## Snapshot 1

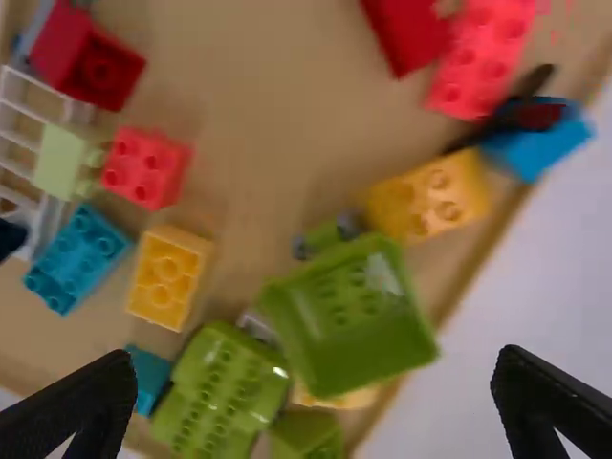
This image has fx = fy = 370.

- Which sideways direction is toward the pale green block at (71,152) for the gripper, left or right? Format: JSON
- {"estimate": "left"}
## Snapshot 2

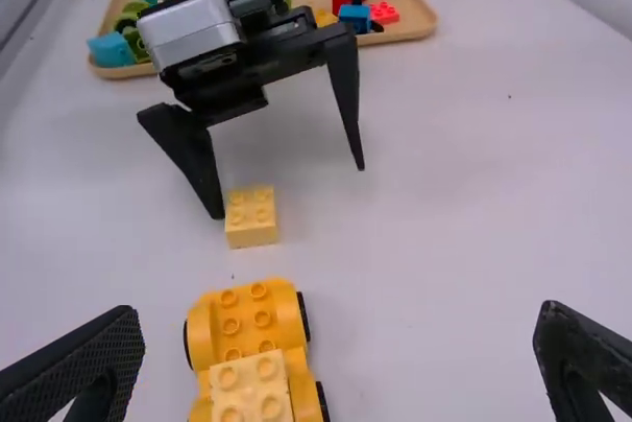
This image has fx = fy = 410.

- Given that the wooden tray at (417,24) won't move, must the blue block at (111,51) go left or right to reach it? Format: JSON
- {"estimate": "right"}
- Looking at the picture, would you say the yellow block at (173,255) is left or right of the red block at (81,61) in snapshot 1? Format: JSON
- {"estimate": "right"}
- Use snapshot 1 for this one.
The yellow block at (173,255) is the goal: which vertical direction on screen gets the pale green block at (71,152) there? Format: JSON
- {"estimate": "down"}
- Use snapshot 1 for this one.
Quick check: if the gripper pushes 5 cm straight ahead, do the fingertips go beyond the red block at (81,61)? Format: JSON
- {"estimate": false}
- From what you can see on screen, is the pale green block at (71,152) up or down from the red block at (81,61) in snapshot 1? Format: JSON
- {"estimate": "down"}
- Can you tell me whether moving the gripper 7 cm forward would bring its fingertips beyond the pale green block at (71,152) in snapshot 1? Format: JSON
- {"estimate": false}
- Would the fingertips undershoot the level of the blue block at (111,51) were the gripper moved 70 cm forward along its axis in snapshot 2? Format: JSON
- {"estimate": false}
